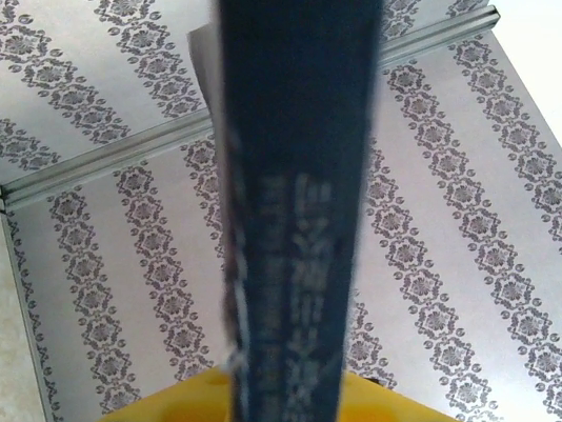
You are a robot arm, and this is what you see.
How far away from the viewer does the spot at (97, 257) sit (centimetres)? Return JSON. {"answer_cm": 72.9}
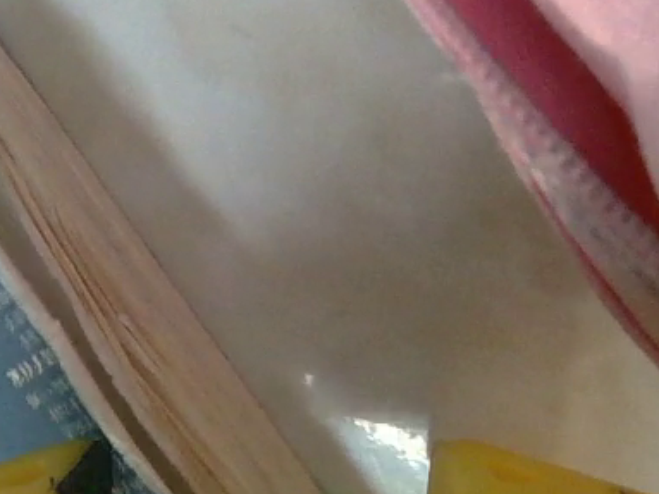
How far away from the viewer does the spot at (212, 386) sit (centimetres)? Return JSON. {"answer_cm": 10.2}
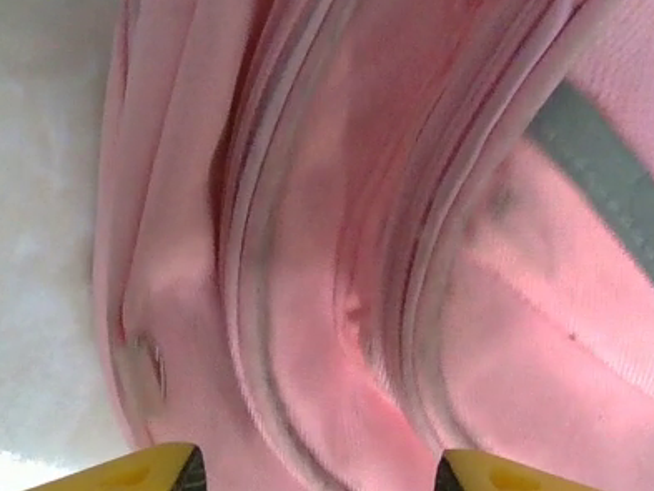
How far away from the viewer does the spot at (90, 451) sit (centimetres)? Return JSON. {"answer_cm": 19.4}
